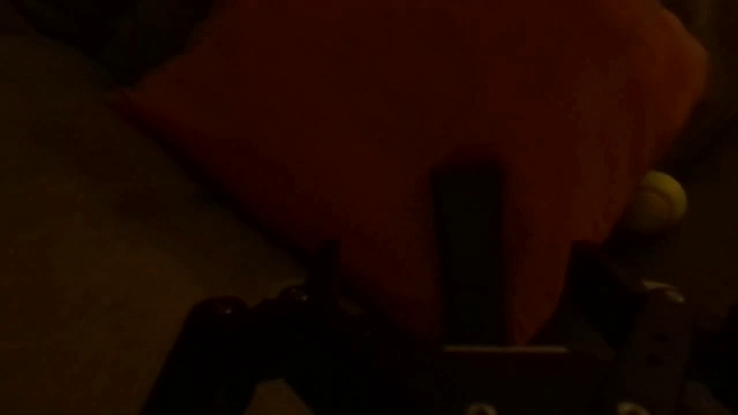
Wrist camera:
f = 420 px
distance camera the tennis ball near column 656, row 202
Give it in inches. No need to be exact. Answer in a sentence.
Answer: I'd estimate 16 inches.
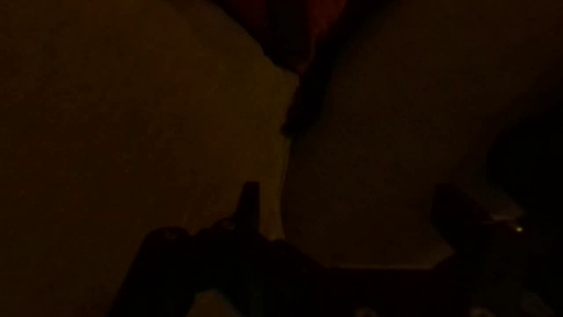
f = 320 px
distance camera the orange pillow near column 327, row 20
Give it in inches. No need to be exact. Answer in a sentence.
Answer: I'd estimate 17 inches.
